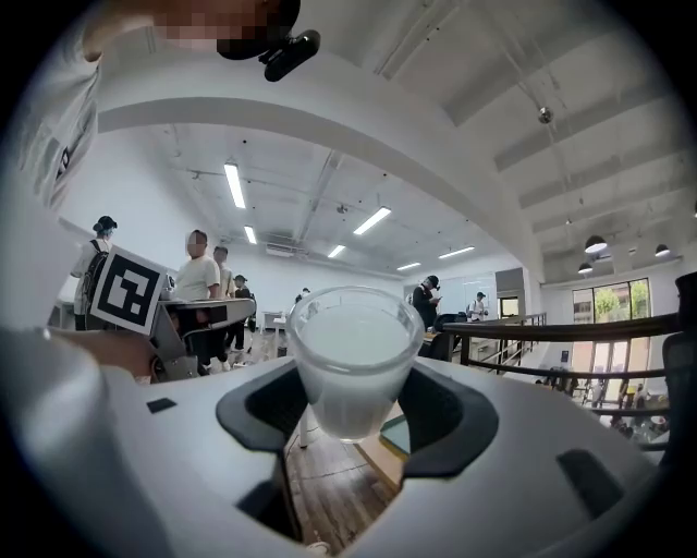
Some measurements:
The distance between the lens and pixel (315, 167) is 2.64 m.
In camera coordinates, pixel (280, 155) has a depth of 2.34 m.
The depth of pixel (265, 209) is 3.98 m.
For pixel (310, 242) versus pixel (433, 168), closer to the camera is pixel (433, 168).
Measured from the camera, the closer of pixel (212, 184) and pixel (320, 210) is pixel (212, 184).
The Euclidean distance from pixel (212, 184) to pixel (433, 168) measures 4.30 m.
